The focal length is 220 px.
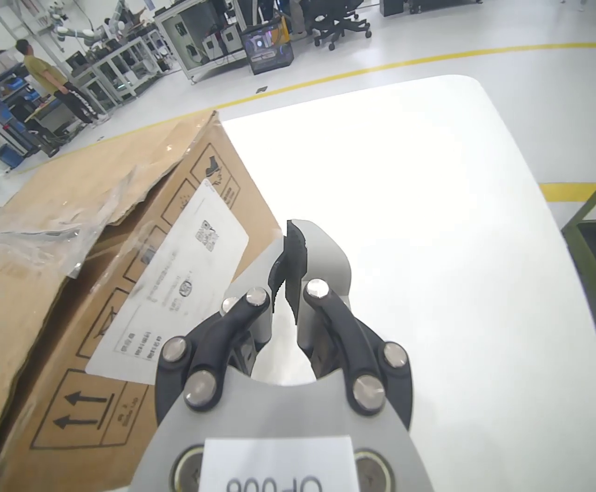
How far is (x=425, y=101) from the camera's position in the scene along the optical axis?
13.89 inches

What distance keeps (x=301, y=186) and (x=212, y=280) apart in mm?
213

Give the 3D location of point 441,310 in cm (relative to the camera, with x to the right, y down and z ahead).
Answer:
(13.0, 6.3, 18.5)

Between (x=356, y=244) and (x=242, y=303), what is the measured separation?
0.628 feet

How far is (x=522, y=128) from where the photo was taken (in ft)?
3.232

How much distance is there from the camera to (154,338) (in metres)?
0.125

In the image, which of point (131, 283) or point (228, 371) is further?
point (131, 283)

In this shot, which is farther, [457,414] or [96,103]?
[96,103]

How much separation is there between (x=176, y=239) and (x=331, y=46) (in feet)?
9.521

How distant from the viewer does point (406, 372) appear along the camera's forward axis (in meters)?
0.063

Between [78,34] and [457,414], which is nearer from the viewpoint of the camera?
[457,414]

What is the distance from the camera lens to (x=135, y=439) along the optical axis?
11.5 cm

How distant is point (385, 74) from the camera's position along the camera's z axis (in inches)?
65.37

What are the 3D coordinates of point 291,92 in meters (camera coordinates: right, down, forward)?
(0.012, -1.300, 1.947)

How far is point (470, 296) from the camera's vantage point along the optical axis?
0.602 ft

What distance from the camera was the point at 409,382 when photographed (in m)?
0.061

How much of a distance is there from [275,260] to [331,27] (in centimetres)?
321.9
